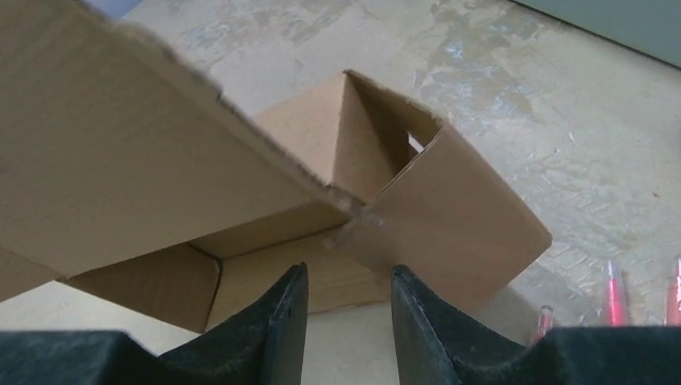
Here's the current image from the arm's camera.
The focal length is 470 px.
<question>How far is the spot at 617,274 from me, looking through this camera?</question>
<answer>20.5 cm.</answer>
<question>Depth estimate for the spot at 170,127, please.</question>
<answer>12.0 cm.</answer>
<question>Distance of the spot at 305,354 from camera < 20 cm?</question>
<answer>No.</answer>
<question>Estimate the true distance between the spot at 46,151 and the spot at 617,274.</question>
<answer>22.7 cm.</answer>
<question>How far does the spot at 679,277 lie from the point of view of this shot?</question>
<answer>19.1 cm.</answer>
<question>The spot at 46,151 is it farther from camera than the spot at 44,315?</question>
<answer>No.</answer>
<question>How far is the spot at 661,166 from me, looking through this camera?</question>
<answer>22.8 cm.</answer>
